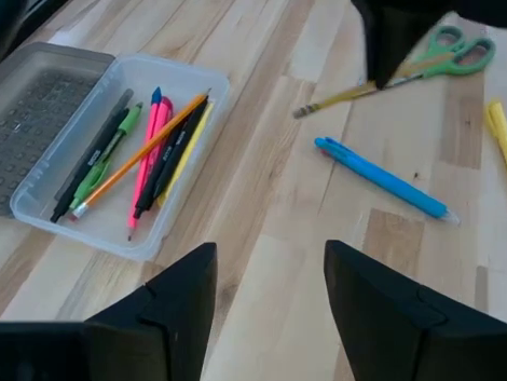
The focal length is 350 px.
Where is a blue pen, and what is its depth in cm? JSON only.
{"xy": [381, 177], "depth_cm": 32.3}
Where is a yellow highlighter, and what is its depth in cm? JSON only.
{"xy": [495, 119], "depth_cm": 35.4}
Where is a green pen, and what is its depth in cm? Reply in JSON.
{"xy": [91, 182], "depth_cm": 33.5}
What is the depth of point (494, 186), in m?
0.323
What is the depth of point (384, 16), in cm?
25.5
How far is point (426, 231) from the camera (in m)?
0.303
